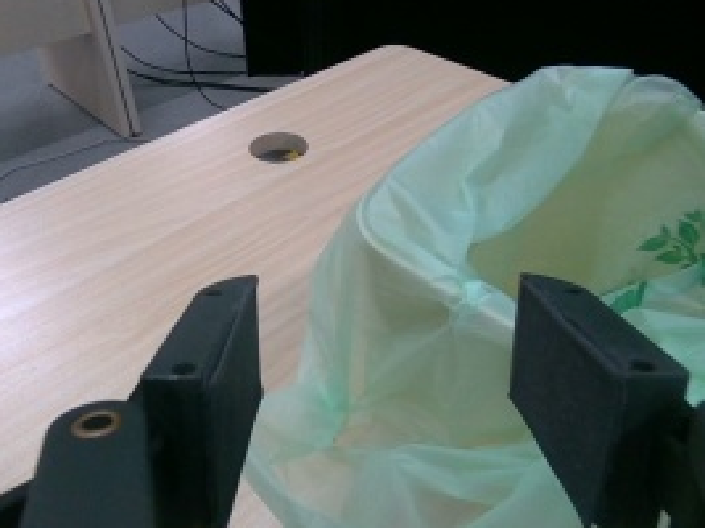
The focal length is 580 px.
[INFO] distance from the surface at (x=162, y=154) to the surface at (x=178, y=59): 176.2 centimeters
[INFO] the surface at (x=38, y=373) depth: 30.6 centimeters
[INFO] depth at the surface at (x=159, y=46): 213.1 centimeters
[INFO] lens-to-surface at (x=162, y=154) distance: 47.4 centimeters
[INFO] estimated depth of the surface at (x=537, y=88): 24.4 centimeters
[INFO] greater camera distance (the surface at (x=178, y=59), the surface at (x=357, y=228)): the surface at (x=178, y=59)
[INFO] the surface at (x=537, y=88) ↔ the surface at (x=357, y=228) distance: 12.0 centimeters
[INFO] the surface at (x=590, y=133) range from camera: 23.7 centimeters
